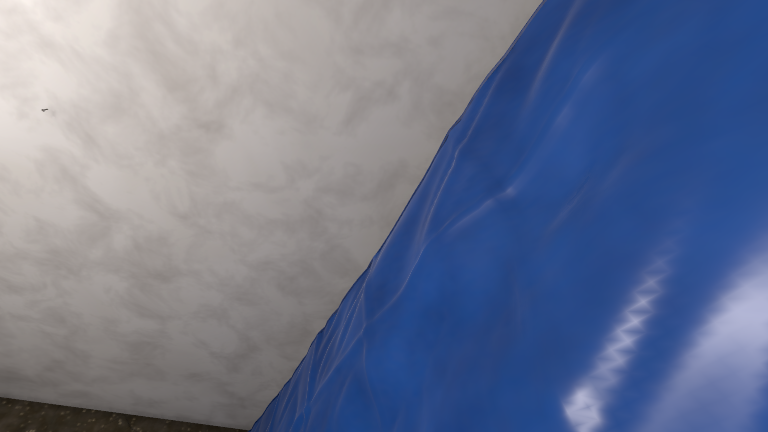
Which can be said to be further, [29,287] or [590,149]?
[29,287]

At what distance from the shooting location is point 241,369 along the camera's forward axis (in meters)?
1.494

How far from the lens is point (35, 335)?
4.357ft

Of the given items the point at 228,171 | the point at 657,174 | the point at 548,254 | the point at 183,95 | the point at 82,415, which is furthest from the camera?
the point at 82,415

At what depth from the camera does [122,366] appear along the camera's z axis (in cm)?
146.2

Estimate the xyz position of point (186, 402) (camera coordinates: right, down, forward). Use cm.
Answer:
(-87.7, 82.8, 164.9)

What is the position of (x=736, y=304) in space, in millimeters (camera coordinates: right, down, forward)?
(251, 63, 265)

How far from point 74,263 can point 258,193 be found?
64.9 centimetres

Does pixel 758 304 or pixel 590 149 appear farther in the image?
pixel 590 149

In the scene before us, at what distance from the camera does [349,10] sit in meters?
0.720

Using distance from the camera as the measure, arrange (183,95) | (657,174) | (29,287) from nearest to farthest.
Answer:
(657,174)
(183,95)
(29,287)

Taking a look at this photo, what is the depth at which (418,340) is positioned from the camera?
693 mm

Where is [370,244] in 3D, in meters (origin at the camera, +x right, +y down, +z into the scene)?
(-0.040, 0.084, 1.094)

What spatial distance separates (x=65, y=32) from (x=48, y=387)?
1.553 metres

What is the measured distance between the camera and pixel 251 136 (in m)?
0.876

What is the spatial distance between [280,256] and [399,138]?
51.7 centimetres

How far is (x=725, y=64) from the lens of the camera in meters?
0.340

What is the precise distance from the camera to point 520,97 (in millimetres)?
647

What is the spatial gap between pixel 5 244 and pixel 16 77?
22.09 inches

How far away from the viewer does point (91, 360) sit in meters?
1.432

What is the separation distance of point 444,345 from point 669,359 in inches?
14.67

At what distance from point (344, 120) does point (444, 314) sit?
48.6 cm

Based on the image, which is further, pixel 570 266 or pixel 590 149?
pixel 590 149
